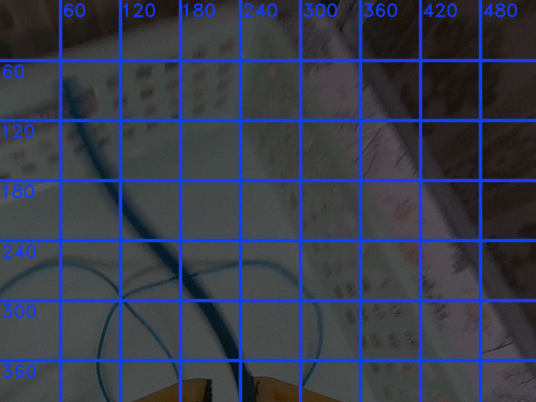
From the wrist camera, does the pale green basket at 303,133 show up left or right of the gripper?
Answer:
right
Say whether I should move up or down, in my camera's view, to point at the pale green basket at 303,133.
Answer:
up
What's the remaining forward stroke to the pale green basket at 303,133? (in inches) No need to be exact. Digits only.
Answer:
5
